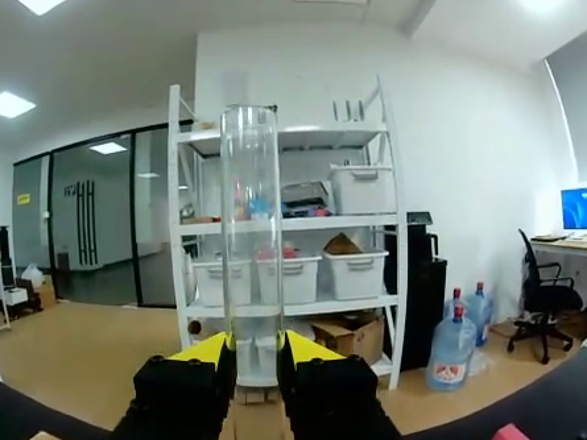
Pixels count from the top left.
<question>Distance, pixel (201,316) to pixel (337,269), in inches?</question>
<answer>27.7 in</answer>
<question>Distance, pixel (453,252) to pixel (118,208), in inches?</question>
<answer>142.8 in</answer>
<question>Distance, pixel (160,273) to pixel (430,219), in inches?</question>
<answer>115.3 in</answer>
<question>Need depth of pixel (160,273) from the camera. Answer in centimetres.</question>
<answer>305.4 cm</answer>
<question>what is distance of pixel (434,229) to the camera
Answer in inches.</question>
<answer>73.6 in</answer>
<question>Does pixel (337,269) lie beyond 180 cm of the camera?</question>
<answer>Nope</answer>
